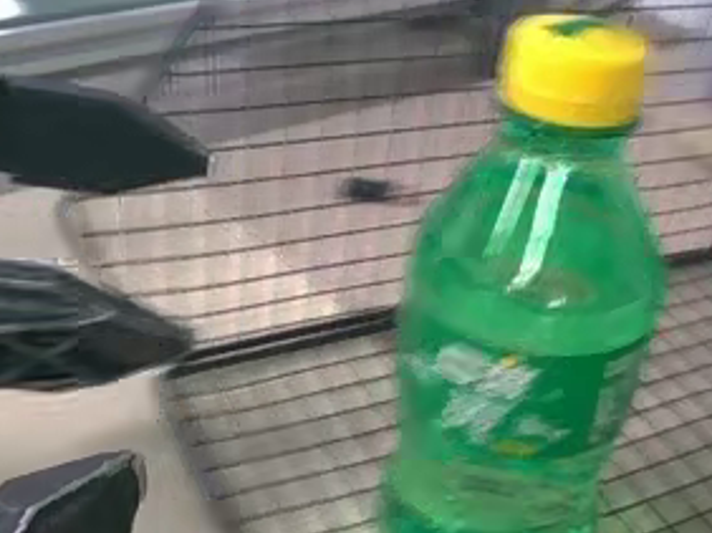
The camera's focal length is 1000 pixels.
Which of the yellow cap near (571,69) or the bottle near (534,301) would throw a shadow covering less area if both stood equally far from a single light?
the yellow cap
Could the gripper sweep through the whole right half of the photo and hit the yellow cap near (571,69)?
yes
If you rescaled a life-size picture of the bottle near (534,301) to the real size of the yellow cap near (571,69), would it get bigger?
no
